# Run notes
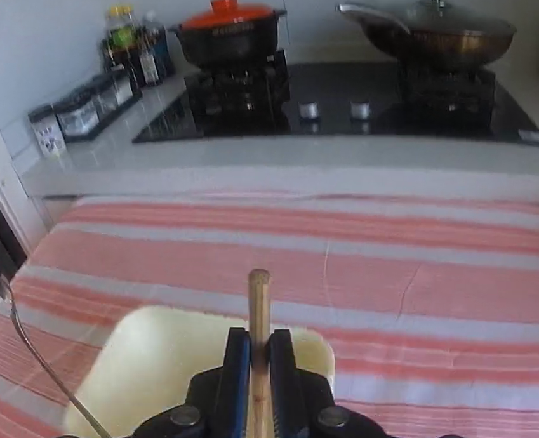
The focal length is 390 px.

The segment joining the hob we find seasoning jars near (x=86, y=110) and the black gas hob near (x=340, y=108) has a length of 21 in.
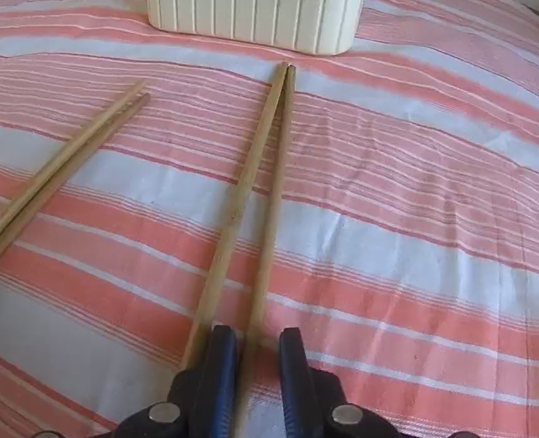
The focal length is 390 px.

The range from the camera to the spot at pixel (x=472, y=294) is 6 in.
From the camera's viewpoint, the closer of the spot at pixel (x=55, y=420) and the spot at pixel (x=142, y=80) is the spot at pixel (x=55, y=420).
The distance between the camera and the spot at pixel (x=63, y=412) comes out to 4 in.
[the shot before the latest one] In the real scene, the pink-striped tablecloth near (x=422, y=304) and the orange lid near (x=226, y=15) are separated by 25 in, point to point.
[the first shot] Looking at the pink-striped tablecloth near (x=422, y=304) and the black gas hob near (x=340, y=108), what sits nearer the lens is the pink-striped tablecloth.
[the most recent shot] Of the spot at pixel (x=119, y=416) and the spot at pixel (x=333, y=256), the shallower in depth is the spot at pixel (x=119, y=416).
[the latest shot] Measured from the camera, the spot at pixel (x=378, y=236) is 6 in away.
